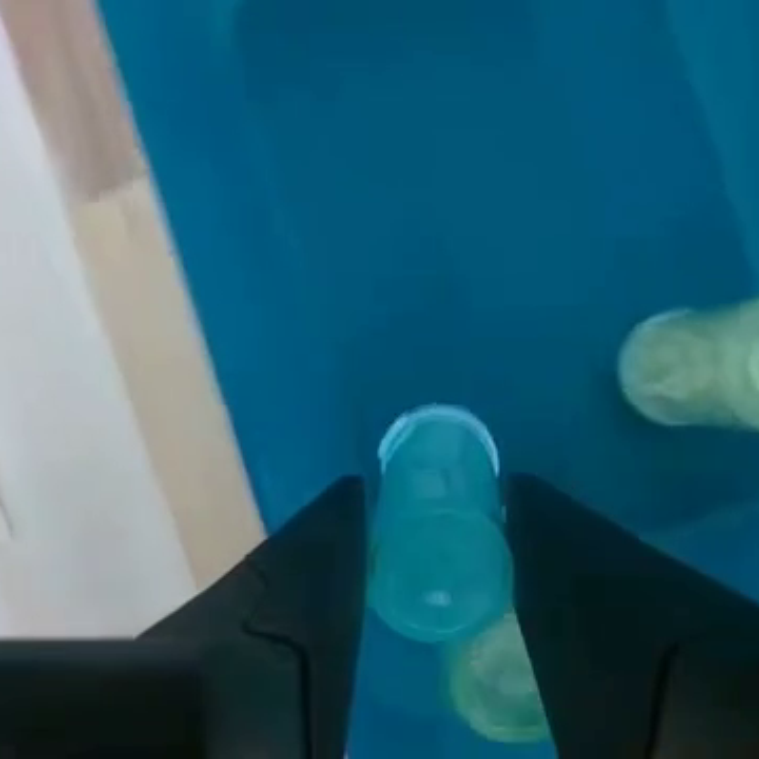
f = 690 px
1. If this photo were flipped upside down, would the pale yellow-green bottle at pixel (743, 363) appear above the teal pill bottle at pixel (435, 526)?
No.
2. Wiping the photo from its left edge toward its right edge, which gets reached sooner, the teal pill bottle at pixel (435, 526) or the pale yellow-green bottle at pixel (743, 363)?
The teal pill bottle.
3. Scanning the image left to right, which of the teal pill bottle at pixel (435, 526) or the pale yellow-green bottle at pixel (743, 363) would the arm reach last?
The pale yellow-green bottle.
